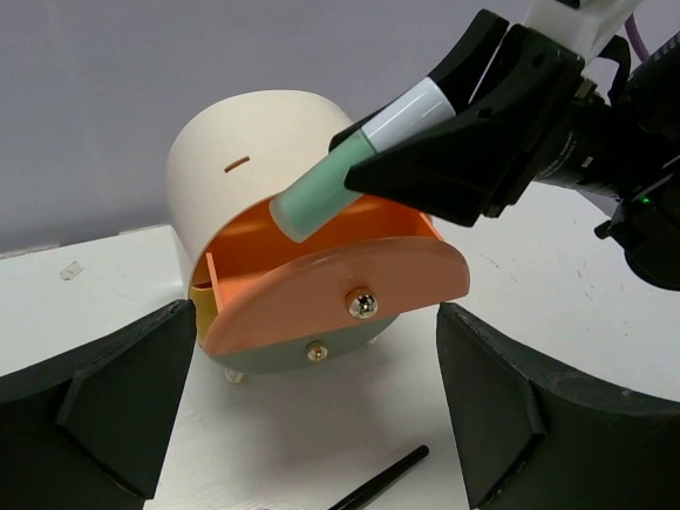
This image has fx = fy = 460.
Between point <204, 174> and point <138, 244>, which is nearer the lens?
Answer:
Point <204, 174>
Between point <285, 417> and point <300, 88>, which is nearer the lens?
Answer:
Point <285, 417>
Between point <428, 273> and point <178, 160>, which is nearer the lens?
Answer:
Point <428, 273>
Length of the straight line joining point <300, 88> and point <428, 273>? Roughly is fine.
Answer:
About 16 inches
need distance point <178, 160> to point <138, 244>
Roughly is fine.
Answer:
About 10 inches
